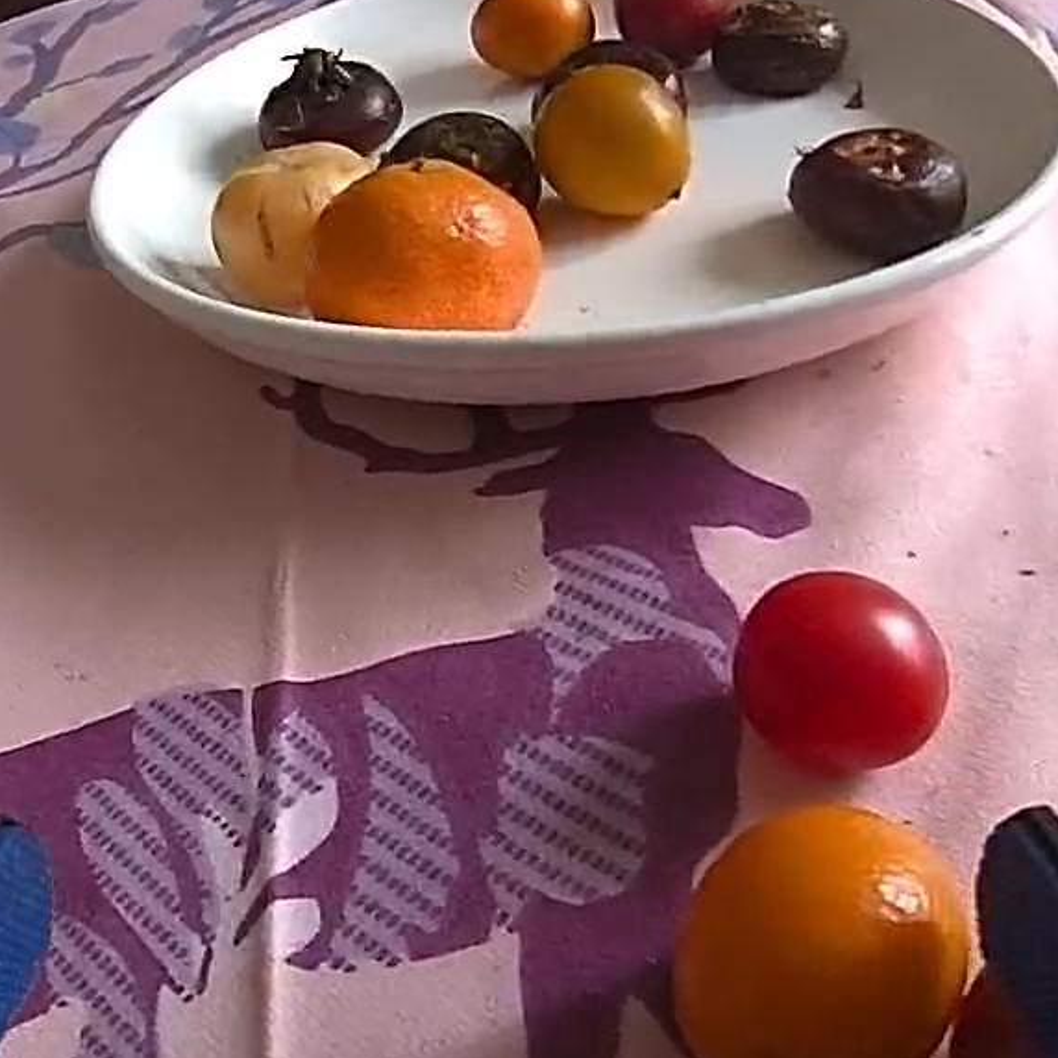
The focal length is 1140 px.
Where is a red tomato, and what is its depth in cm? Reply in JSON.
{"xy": [840, 666], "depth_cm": 15.1}
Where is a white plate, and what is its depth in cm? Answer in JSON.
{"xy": [676, 282], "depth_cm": 25.1}
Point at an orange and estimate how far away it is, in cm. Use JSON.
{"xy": [820, 959], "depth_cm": 11.2}
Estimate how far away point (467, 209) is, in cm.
20.9
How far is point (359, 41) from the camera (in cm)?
35.9
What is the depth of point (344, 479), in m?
0.227
